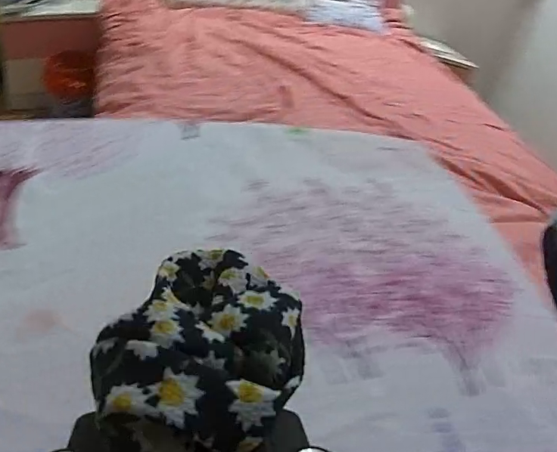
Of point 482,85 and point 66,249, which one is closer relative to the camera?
point 66,249

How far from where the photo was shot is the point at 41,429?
0.176m

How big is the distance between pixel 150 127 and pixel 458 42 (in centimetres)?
281.0

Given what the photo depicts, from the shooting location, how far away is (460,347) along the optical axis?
0.942 feet

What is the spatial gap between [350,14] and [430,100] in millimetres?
761

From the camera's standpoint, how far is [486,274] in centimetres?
35.7

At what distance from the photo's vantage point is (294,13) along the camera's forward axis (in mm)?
1918

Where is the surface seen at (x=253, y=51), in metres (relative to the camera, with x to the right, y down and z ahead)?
(-0.066, -0.572, 1.458)

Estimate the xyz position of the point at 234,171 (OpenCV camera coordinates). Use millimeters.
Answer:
(-35, -45, 378)

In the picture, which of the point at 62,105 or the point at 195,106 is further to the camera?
the point at 62,105

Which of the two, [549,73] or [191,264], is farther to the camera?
[549,73]

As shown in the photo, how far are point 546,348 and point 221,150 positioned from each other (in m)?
0.314

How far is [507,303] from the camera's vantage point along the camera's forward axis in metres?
0.335

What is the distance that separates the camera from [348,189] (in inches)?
15.73

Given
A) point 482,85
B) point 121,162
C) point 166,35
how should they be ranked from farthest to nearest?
1. point 482,85
2. point 166,35
3. point 121,162

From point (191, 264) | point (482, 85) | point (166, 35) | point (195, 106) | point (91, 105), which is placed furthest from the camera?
point (482, 85)

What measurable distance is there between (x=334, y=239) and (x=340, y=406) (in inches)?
5.35

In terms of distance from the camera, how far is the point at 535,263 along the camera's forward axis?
875 mm

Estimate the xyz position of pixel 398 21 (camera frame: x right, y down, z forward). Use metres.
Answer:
(0.657, -1.055, 2.209)

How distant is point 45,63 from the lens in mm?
1633

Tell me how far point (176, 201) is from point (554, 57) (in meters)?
3.085

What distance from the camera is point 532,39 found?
2635 mm

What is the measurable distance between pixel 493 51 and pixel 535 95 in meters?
0.401
